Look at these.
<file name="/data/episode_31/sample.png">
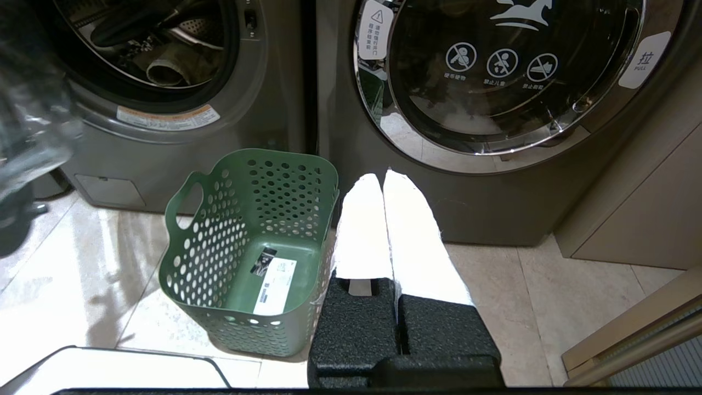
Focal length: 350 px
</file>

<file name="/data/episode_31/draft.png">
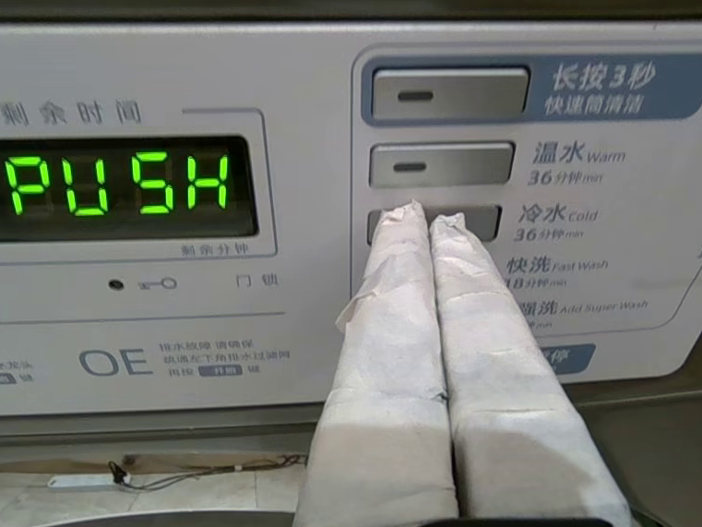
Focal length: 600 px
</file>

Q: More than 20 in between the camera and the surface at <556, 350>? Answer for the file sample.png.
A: Yes.
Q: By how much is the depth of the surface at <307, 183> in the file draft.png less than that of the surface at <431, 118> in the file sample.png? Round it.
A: 25 in.
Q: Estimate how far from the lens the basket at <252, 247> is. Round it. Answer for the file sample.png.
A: Around 38 in.
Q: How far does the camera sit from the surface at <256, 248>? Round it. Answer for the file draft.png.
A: Around 5 in.
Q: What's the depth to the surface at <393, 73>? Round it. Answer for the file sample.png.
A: Around 26 in.
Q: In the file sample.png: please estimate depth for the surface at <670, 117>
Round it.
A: Around 28 in.
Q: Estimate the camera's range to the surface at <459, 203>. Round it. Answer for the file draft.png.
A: Around 5 in.
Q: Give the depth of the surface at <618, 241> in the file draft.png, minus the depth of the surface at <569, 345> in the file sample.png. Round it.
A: -29 in.
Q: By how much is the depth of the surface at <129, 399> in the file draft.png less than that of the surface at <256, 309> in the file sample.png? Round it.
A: 28 in.
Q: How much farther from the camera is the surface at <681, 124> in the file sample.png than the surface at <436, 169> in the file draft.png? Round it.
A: 23 in.
